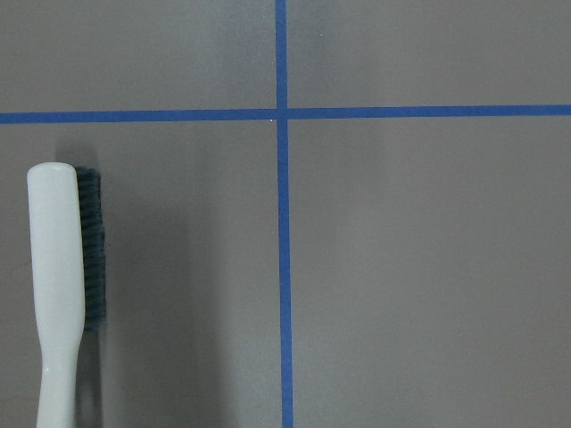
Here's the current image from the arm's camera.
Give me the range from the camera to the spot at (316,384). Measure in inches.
15.0

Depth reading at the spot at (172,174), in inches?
15.0

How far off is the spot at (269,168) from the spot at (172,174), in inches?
3.5

